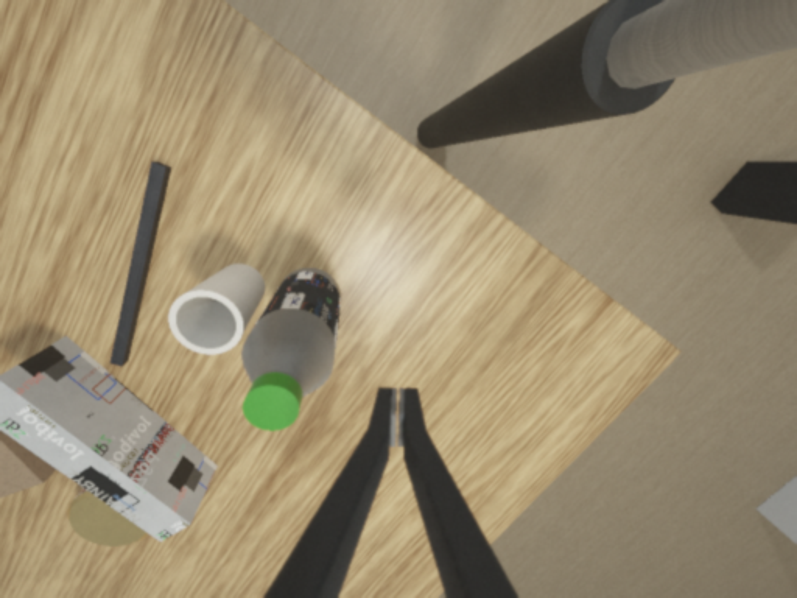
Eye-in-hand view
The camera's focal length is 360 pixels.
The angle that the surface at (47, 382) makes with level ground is 90°.
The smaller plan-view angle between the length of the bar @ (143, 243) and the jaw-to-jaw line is 68°.
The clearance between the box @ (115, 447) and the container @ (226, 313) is 0.14 m.
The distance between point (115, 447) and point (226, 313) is 0.16 m.
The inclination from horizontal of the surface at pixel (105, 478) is 0°.
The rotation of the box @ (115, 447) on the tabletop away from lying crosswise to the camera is 58°.
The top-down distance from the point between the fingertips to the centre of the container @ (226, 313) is 0.13 m.
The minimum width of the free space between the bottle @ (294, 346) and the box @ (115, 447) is 0.18 m.
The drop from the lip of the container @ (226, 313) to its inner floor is 0.08 m.
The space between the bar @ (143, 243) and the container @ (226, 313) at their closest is 0.06 m.
